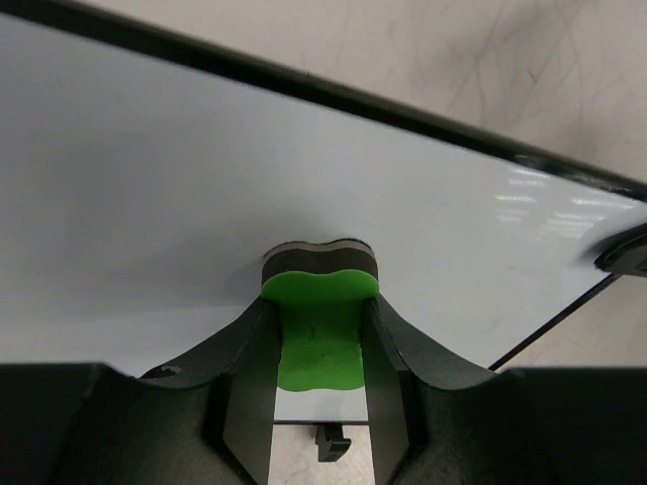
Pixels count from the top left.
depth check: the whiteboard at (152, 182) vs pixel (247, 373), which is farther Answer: the whiteboard at (152, 182)
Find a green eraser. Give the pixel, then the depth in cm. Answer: (319, 264), 12.6 centimetres
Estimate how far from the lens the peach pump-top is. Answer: no peach pump-top visible
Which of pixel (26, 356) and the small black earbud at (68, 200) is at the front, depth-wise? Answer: not in view
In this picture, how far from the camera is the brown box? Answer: not in this picture
